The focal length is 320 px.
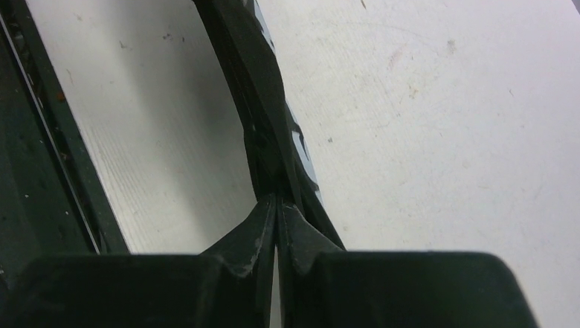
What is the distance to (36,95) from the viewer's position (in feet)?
0.932

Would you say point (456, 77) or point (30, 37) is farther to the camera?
point (456, 77)

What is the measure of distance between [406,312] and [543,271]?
47.5 cm

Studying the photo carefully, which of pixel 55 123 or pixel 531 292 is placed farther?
pixel 531 292

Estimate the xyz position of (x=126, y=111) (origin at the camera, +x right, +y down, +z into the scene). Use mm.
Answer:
(-156, -50, 300)

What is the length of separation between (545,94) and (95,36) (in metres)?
0.562

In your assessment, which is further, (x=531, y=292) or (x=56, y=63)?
(x=531, y=292)

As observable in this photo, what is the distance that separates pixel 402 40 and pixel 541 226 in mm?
286

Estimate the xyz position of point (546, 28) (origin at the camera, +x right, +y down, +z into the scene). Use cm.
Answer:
(37.7, -19.9, 47.5)

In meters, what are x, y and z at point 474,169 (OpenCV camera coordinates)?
(0.221, 0.006, 0.392)

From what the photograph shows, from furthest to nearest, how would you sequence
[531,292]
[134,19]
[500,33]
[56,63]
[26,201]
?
[500,33], [531,292], [134,19], [56,63], [26,201]

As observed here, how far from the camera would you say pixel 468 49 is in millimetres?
428

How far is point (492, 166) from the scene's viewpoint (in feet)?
1.312

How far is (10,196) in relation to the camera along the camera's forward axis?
0.857 feet

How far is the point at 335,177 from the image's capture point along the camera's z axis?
1.123ft

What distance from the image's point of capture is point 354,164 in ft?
1.152

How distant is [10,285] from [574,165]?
0.638 metres

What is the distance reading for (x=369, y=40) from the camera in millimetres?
388

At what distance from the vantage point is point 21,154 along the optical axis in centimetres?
27.0

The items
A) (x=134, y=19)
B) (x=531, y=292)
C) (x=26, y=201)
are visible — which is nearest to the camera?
(x=26, y=201)

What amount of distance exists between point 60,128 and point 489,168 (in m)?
0.469

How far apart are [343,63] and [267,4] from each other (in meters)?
0.109

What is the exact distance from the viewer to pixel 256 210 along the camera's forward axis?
0.391 feet
